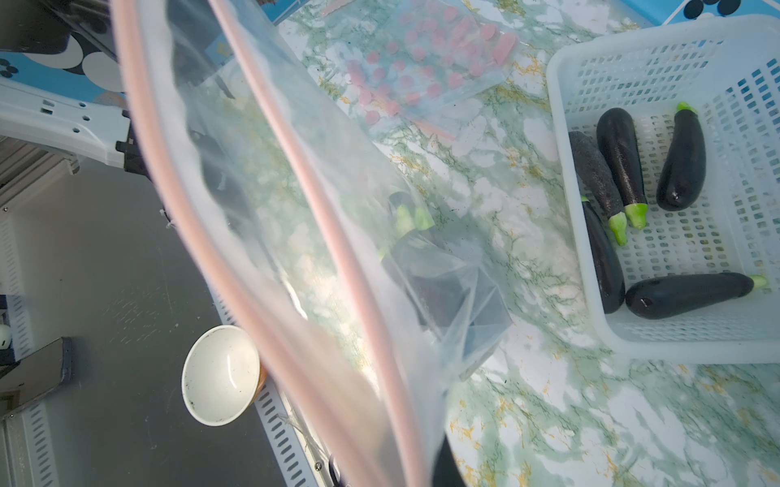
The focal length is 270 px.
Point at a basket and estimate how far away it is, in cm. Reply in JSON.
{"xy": [708, 63], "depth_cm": 34.6}
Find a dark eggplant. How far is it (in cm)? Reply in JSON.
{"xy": [667, 296], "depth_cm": 31.5}
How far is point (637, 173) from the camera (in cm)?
36.2
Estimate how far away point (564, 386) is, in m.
0.353
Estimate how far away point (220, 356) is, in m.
0.412
